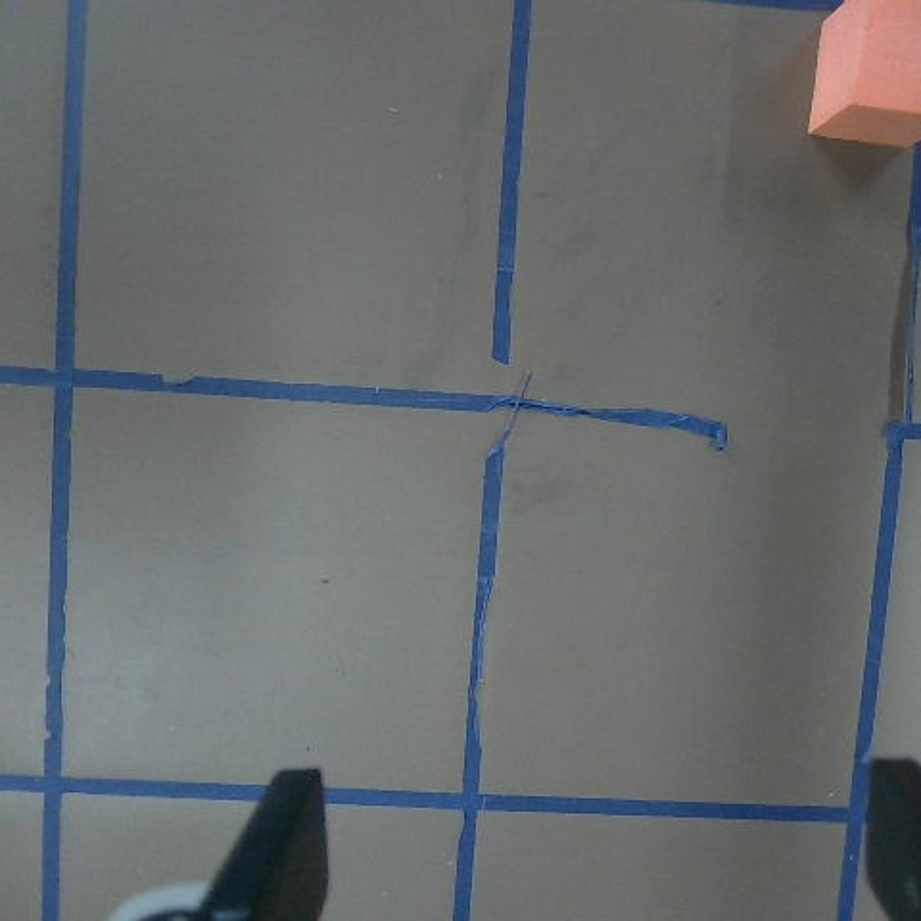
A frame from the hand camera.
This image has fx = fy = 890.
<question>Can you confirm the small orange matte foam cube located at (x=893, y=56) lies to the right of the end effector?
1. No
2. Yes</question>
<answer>2.</answer>
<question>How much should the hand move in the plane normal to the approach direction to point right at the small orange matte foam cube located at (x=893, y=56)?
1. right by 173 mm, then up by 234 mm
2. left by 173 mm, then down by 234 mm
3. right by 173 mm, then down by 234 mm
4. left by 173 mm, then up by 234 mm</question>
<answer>1.</answer>
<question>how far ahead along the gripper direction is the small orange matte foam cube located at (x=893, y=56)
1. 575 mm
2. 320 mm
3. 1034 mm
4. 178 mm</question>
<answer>2.</answer>
